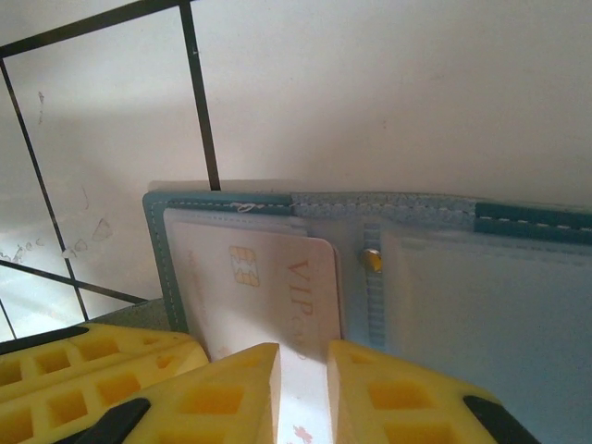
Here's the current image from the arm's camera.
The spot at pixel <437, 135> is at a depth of 7.4 centimetres.
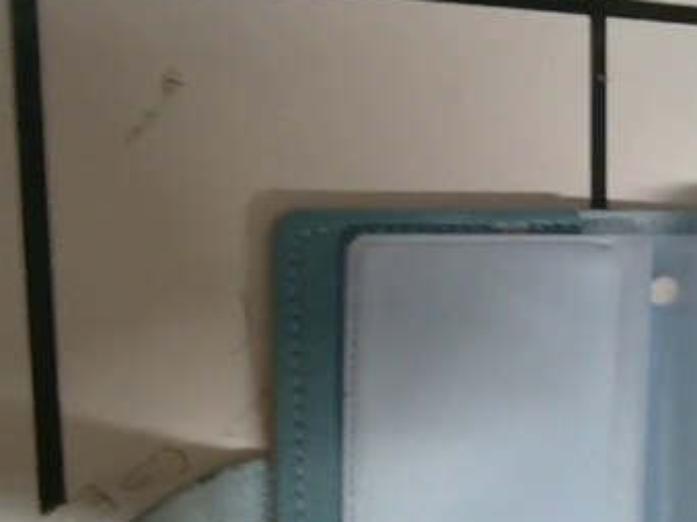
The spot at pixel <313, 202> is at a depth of 13.9 centimetres.
